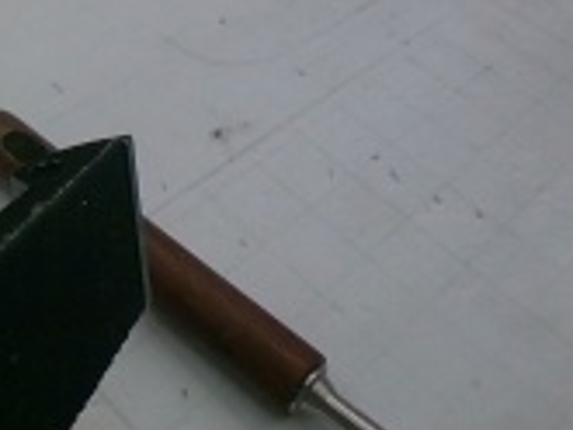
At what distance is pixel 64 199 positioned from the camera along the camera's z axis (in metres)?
0.081

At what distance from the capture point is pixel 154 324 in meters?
0.211

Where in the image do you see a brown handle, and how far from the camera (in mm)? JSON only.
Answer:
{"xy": [182, 293], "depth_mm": 201}

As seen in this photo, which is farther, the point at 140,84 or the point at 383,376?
the point at 140,84

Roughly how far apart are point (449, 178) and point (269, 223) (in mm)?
63

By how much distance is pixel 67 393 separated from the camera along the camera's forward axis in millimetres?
85

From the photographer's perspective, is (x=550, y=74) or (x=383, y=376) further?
(x=550, y=74)

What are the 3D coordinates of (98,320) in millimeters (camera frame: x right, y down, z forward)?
(-20, 12, 89)

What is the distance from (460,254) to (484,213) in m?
0.019

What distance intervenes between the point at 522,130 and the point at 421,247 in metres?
0.068

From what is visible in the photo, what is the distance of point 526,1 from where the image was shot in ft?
1.015

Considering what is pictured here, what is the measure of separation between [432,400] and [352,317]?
0.103 feet

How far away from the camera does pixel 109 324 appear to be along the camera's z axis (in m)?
0.092

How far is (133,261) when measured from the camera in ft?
0.318

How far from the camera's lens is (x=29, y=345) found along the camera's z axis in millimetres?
77

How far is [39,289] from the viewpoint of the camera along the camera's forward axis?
7.8 centimetres

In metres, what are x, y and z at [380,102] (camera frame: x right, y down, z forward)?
(0.034, -0.041, 0.267)

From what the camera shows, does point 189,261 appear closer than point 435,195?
Yes
